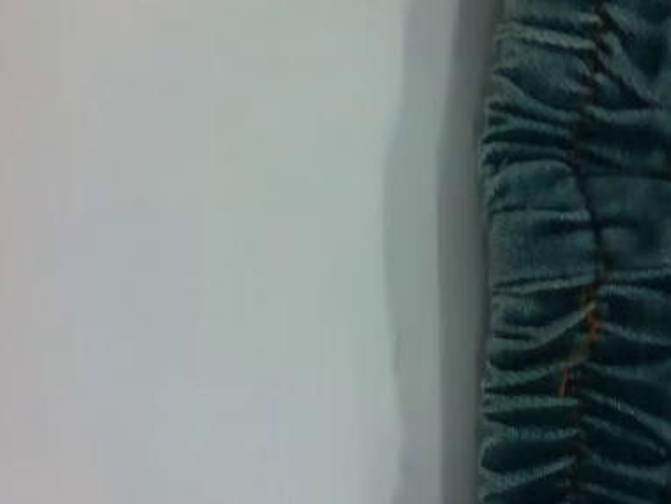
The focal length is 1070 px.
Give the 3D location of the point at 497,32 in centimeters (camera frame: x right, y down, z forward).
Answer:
(3.0, -4.1, 20.2)

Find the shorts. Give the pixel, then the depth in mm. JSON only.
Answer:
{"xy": [592, 405], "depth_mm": 195}

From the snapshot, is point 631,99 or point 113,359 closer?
point 113,359

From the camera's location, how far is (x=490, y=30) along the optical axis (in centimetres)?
20.4

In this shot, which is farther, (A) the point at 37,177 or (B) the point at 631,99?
(B) the point at 631,99

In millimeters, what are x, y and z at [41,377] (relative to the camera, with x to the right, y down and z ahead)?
(-44, 19, 162)

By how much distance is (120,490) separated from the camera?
0.540 feet

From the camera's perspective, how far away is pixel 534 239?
194 mm

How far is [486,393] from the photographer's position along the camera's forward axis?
192 millimetres

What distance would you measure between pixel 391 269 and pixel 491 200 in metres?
0.02

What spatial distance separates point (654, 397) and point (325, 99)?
8.1 cm

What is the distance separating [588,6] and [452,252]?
0.176ft

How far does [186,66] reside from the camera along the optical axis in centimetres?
17.9

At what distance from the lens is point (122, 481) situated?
6.49 inches

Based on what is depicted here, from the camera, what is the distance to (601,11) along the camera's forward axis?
0.20 metres

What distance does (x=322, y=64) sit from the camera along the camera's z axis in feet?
0.62
